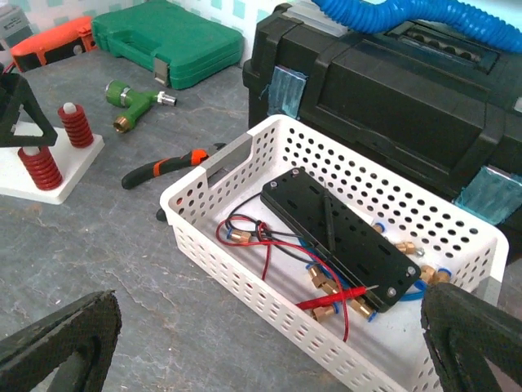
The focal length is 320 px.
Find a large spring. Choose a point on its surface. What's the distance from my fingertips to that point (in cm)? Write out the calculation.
Where the fingertips would meet: pixel (261, 304), depth ≈ 9.6 cm
Large spring: pixel (41, 165), depth ≈ 35.1 cm
Ahead = object depth − fingertip depth = 35.1 − 9.6 = 25.5 cm
Right of the fingertips ≈ -24.4 cm
Down from the fingertips ≈ -6.6 cm
Distance = √(ahead² + right² + down²) = √(25.5² + (-24.4)² + (-6.6)²) = 35.9 cm
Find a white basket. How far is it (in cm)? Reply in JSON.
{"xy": [385, 357], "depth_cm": 30.4}
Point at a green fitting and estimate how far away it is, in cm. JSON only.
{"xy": [120, 95], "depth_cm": 49.9}
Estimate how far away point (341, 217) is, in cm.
37.6
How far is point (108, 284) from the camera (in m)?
0.33
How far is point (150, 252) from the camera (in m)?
0.35
